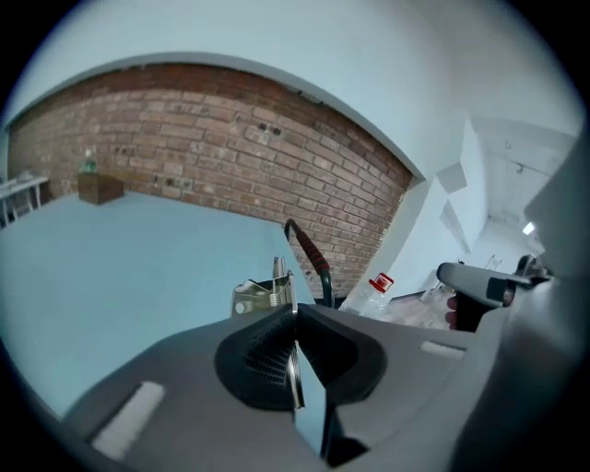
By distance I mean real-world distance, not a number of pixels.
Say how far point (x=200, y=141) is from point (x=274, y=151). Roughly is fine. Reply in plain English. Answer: Point (x=200, y=141) and point (x=274, y=151) sit about 26 centimeters from each other.
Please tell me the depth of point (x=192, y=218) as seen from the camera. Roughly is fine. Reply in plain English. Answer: Point (x=192, y=218) is at a depth of 34 centimeters.
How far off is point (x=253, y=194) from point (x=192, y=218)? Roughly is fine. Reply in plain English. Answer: The direct distance between point (x=192, y=218) and point (x=253, y=194) works out to 23 centimeters.
